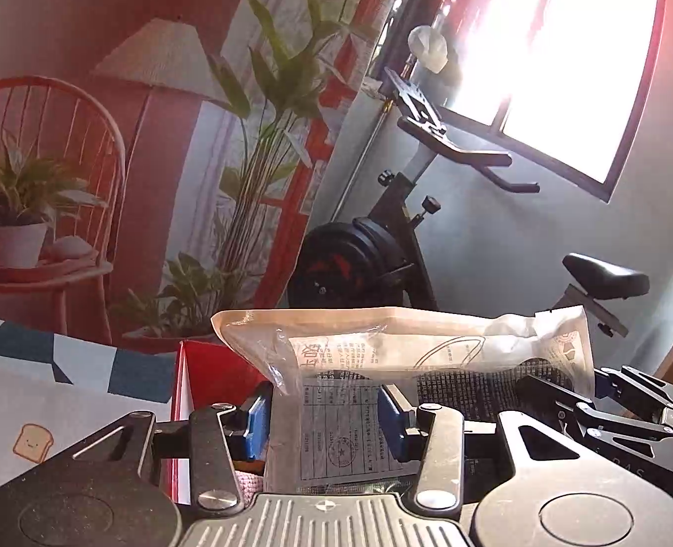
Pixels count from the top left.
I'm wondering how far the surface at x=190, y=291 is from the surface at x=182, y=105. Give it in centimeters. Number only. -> 42.3
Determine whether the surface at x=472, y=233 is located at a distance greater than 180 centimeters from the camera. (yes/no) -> No.
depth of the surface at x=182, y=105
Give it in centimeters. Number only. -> 58.5
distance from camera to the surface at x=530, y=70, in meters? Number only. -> 1.179
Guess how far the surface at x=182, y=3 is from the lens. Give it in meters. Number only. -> 0.467
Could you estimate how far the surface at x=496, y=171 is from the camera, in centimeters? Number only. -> 113.4
